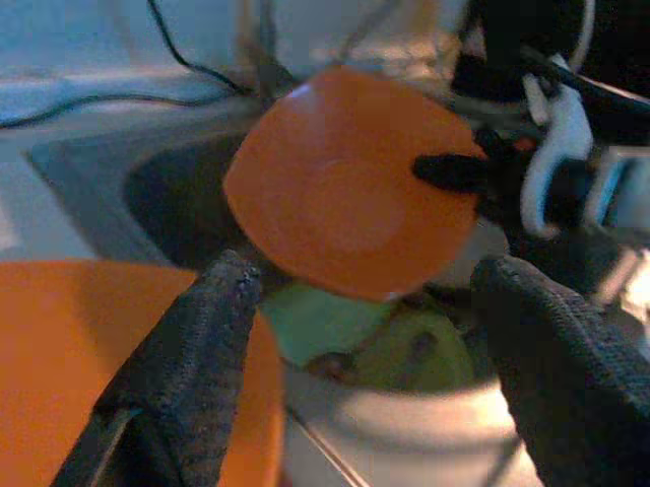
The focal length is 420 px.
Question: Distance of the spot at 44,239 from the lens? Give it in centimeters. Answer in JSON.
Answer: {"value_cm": 26.6}

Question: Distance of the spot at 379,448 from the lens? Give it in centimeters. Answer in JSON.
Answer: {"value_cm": 17.9}

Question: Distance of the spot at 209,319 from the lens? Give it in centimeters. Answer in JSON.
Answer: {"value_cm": 7.1}

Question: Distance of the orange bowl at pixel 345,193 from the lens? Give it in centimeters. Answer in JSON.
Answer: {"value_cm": 32.7}

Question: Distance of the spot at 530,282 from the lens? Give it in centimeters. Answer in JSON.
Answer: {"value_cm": 8.1}

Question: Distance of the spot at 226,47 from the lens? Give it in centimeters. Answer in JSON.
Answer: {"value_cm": 48.6}

